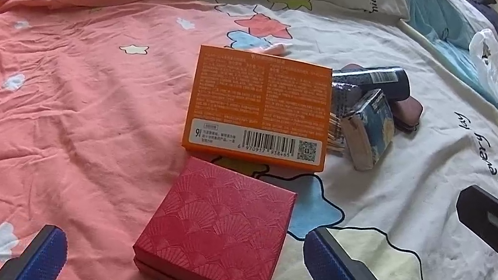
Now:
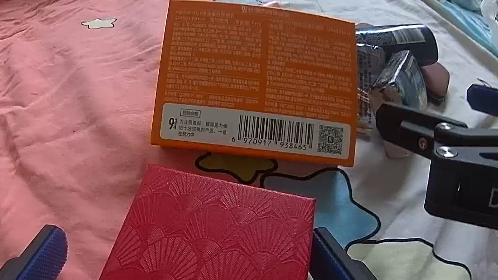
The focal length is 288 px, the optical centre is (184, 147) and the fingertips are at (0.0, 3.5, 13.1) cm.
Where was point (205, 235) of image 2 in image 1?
[221, 202]
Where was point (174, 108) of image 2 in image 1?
[200, 122]
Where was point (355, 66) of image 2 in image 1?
[329, 100]
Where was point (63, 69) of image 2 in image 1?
[107, 85]
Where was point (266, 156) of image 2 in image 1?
[261, 160]
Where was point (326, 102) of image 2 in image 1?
[305, 125]
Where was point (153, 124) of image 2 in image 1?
[185, 132]
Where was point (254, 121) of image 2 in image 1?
[254, 135]
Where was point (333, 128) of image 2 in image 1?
[309, 143]
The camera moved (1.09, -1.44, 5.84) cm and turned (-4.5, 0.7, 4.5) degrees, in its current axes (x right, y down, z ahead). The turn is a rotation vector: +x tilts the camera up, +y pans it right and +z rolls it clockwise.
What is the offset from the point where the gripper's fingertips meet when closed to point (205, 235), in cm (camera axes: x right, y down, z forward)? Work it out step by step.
Match in image 1: (221, 202)
Lens distortion: small
With the camera's turn undone = (221, 202) rotated by (4.5, -0.7, -4.5) degrees = (220, 176)
Disparity in y = 176 - 235 = -59 px
Pixels from centre = 176 - 147 = 29 px
Depth = (focal length * move down - pixels from centre * move ahead) / disparity = (288 * (-1.44) - 29 * 5.84) / (-59) = (-414.72 - 169.36) / (-59) = -584.08 / (-59) = 9.9 cm
Right of the camera = (x - centre x) * depth / focal length = (205 - 184) * 9.9 / 288 = 0.7 cm
Down from the camera = (y - centre y) * depth / focal length = (235 - 147) * 9.9 / 288 = 3.0 cm
Offset = (right, down, depth) - fingertips = (0.7, 3.0, 9.9) - (0.0, 3.5, 13.1) = (0.7, -0.5, -3.2) cm
Would the fingertips close on that exact spot? maybe
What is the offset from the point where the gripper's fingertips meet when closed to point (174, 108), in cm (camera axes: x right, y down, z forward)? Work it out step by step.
Match in image 1: (200, 122)
Lens distortion: small
With the camera's turn undone = (200, 122) rotated by (4.5, -0.7, -4.5) degrees = (194, 98)
Disparity in x = 194 - 174 = 20 px
Pixels from centre = 194 - 184 = 10 px
Depth = (focal length * move right - pixels from centre * move ahead) / disparity = (288 * 1.09 - 10 * 5.84) / 20 = (313.92 - 58.4) / 20 = 255.52 / 20 = 12.8 cm
Right of the camera = (x - centre x) * depth / focal length = (174 - 184) * 12.8 / 288 = -0.4 cm
Down from the camera = (y - centre y) * depth / focal length = (108 - 147) * 12.8 / 288 = -1.7 cm
Offset = (right, down, depth) - fingertips = (-0.4, -1.7, 12.8) - (0.0, 3.5, 13.1) = (-0.4, -5.2, -0.3) cm
Would the fingertips close on that exact spot? no
